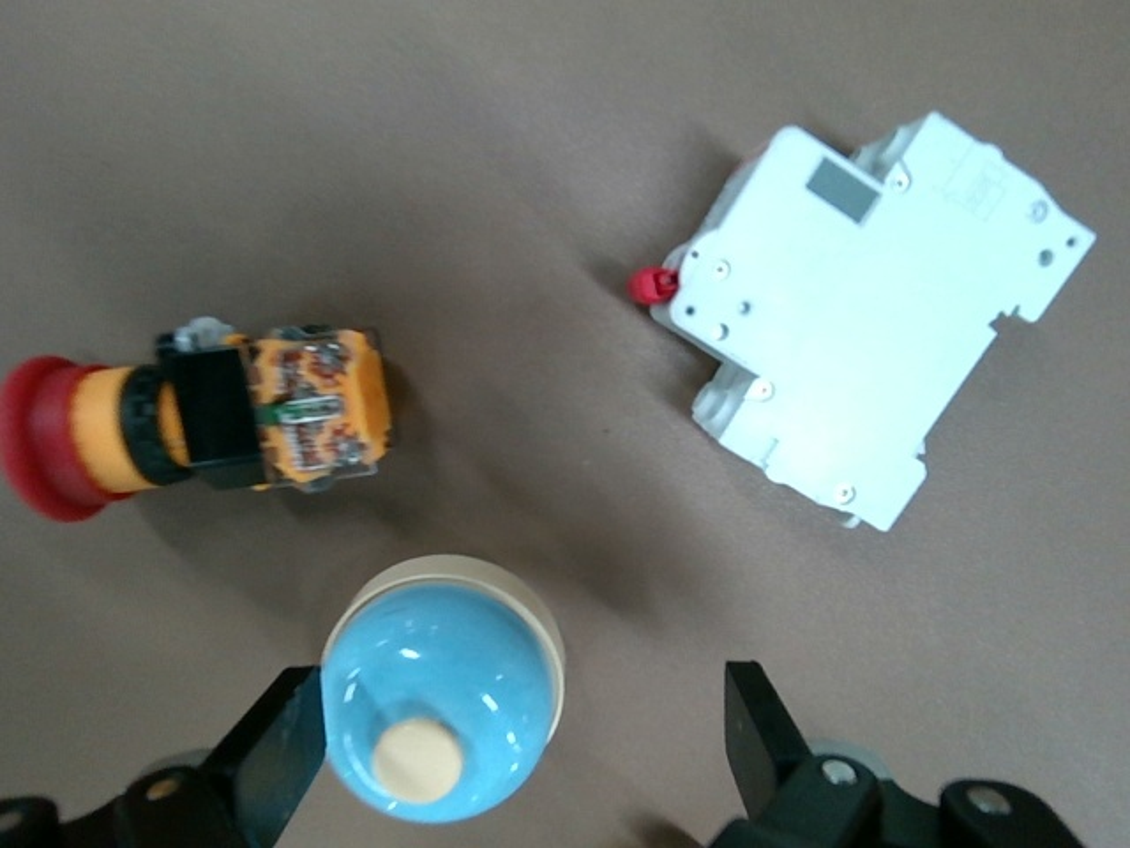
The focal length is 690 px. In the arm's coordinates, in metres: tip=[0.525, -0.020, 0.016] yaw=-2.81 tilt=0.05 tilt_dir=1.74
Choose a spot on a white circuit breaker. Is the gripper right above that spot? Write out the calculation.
White circuit breaker: pixel (844, 287)
Where the gripper would land: (524, 675)
Gap right in the picture ≈ 0.067 m
Gap up in the picture ≈ 0.091 m
Picture right, in the arm's axes = (cos(yaw), sin(yaw)) = (cos(-2.81), sin(-2.81)) = (-0.946, -0.326)
Picture up, in the arm's axes = (-sin(yaw), cos(yaw)) = (0.326, -0.946)
Move = gap right × picture right + gap up × picture up = 0.067 × (-0.946, -0.326) + 0.091 × (0.326, -0.946) = (-0.034, -0.108) m
Target = tip + move = (0.525, -0.020) + (-0.034, -0.108) = (0.491, -0.128) m
Distance to move = √((-0.034)² + (-0.108)²) = 0.113 m
Lined up (within 0.02 m)? 0.113 ≥ 0.02, so no
